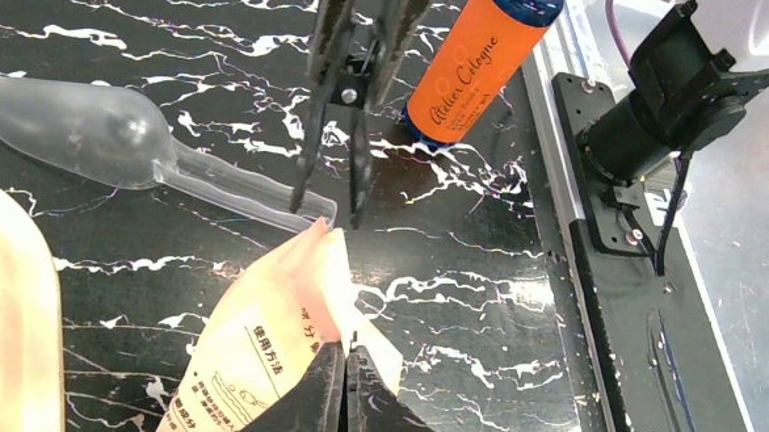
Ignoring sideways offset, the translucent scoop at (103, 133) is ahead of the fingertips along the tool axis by 18.4 cm.
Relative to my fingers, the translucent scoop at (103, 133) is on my left.
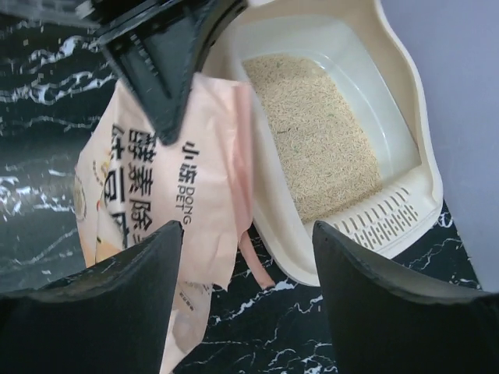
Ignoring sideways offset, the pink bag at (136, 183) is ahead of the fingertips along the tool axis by 7.2 cm.
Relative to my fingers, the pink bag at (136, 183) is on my left.
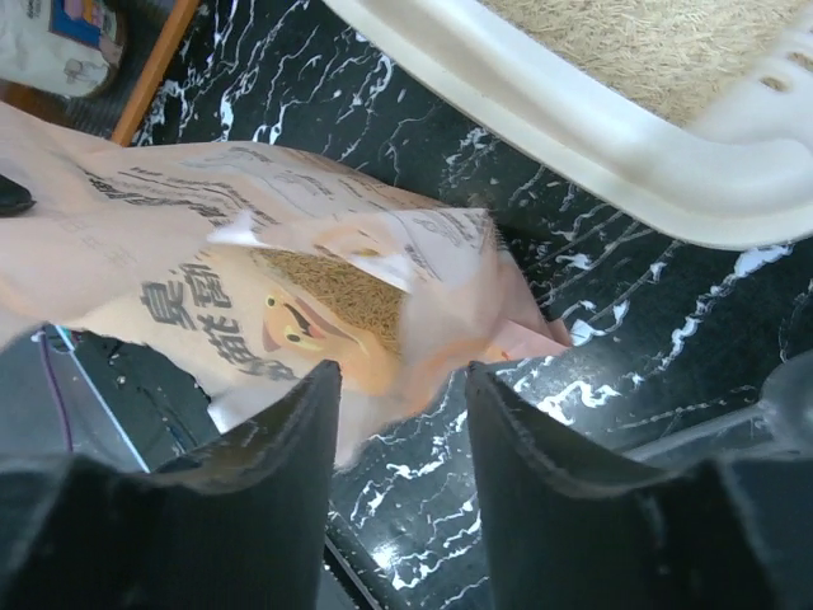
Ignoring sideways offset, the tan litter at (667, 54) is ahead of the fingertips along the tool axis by 22.1 cm.
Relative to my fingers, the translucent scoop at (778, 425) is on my right.
